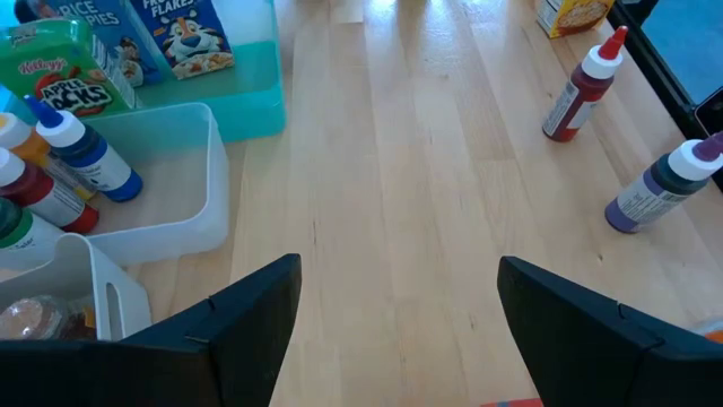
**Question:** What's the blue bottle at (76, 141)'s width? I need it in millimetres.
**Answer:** About 35 mm, judging by the image.

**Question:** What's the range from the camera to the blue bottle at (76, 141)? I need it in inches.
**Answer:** 11.4 in, roughly.

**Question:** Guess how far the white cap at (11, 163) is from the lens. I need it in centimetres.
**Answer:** 27.0 cm or so.

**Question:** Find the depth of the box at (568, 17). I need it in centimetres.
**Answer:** I'd say 44.8 cm.

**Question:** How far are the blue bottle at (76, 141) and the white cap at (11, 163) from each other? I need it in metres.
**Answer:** approx 0.042 m

